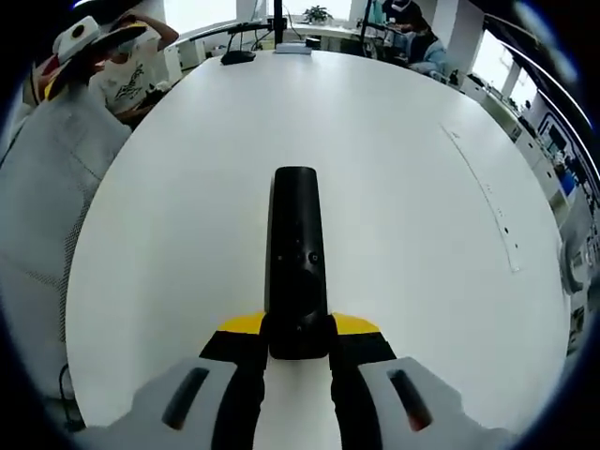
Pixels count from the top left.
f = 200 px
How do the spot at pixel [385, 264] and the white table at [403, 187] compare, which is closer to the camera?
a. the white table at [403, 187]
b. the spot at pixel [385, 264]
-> b. the spot at pixel [385, 264]
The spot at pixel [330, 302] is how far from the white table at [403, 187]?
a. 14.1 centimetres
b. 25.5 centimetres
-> a. 14.1 centimetres
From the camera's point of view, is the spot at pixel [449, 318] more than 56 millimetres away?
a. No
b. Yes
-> b. Yes
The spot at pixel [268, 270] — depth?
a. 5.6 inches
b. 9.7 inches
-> a. 5.6 inches
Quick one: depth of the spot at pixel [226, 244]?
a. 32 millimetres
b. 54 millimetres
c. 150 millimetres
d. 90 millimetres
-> c. 150 millimetres
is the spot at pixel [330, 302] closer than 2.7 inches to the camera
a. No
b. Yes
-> a. No
